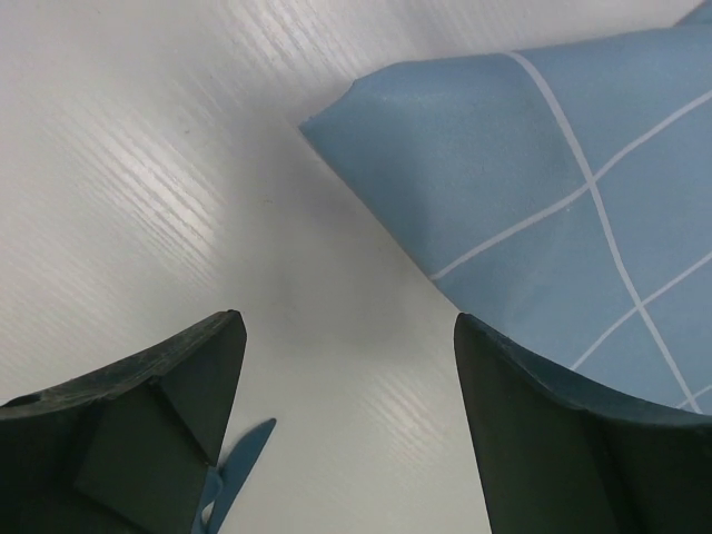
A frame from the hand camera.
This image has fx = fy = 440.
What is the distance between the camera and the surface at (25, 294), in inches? 6.9 in
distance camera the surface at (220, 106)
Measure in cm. 16.1 cm
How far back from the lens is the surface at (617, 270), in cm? 18.8 cm
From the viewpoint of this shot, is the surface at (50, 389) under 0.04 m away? no
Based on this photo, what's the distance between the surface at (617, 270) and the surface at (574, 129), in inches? 2.9 in
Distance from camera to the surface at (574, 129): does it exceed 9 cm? yes
